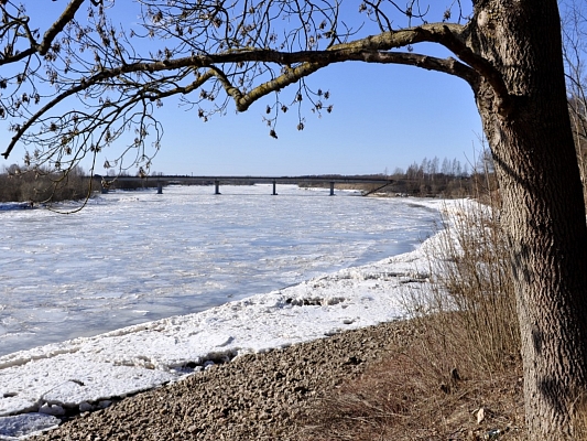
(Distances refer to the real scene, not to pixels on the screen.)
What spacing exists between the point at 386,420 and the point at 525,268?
6.34ft

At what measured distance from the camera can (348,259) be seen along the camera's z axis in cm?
1677

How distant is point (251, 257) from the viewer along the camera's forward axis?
1725cm

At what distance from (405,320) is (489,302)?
2.79 metres

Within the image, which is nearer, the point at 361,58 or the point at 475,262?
the point at 361,58

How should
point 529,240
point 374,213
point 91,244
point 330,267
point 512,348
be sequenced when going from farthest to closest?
point 374,213 > point 91,244 > point 330,267 > point 512,348 > point 529,240

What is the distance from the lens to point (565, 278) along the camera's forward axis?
3.15m

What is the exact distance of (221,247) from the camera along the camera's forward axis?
19.5 metres

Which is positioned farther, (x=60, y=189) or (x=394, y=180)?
(x=394, y=180)

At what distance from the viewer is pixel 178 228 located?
88.6 ft

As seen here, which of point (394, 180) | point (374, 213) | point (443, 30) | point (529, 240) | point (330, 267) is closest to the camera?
point (443, 30)

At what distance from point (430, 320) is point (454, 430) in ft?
6.24

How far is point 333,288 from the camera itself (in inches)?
458

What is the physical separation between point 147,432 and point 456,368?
272 cm

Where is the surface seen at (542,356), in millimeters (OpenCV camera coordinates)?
(1378, 753, 3238)

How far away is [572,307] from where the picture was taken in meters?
3.15

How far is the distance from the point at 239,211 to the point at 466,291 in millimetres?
37393

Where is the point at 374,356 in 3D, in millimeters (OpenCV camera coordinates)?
(908, 1516, 6534)

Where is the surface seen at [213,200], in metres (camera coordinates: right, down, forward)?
(-8.78, -2.22, 64.22)

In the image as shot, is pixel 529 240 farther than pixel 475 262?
No

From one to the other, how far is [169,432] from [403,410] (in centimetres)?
199

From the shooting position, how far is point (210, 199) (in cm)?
6754

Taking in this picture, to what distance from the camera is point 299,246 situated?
1992 cm
